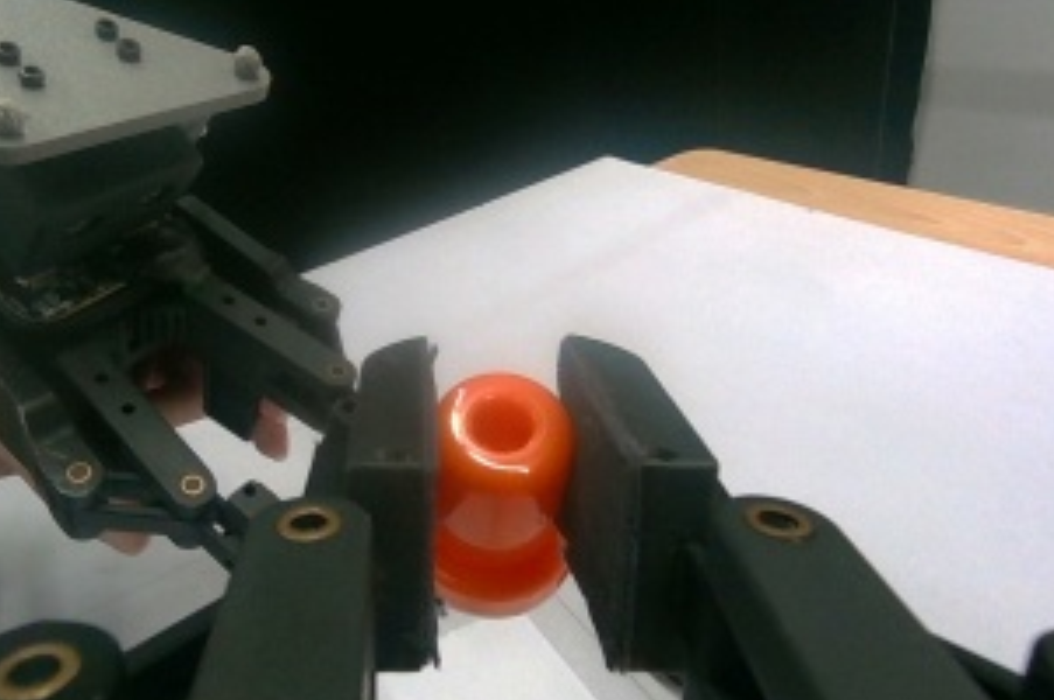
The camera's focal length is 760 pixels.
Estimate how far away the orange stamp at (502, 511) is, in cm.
9.8
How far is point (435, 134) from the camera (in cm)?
84.4
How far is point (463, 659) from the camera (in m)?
0.24
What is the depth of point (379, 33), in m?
0.77
